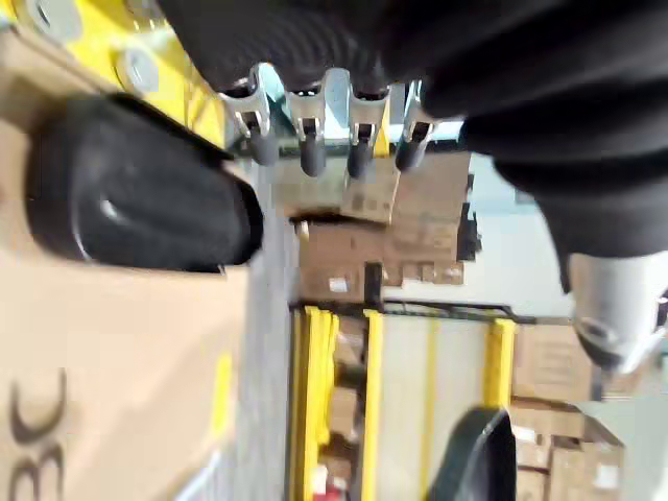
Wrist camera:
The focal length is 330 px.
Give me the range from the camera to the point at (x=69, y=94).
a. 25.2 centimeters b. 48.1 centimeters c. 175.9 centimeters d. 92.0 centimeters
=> a
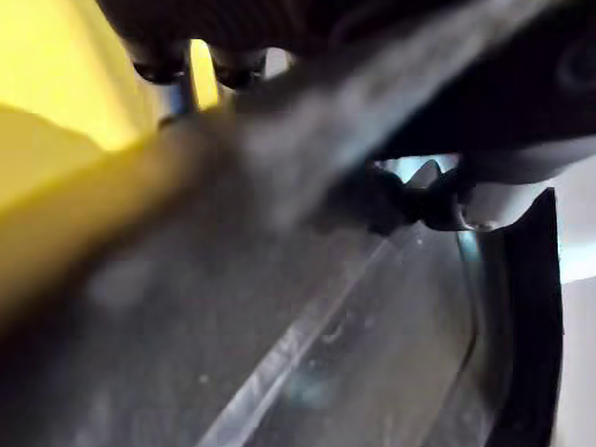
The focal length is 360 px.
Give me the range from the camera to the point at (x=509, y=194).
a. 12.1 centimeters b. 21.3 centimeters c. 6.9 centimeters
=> c
